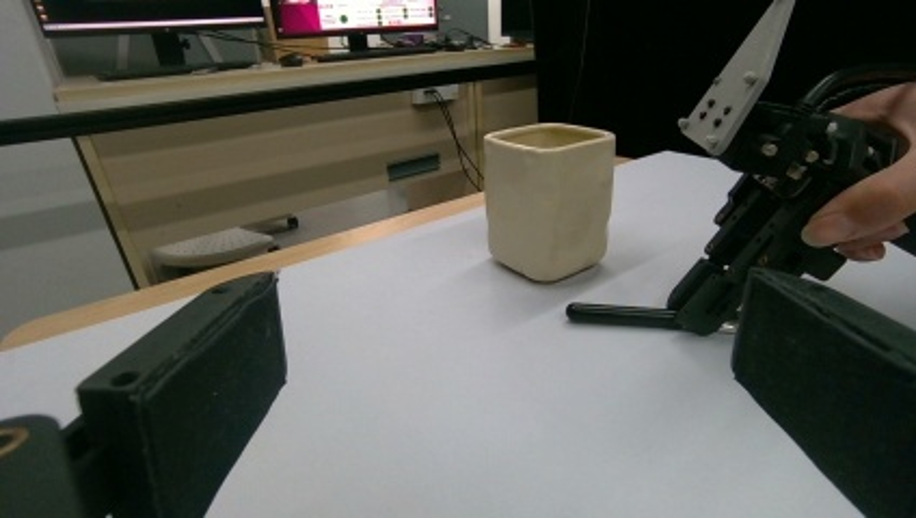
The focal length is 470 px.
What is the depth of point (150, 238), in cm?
126.0
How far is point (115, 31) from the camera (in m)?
1.380
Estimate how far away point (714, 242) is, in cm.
30.1
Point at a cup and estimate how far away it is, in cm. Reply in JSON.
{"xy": [547, 158], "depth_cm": 31.8}
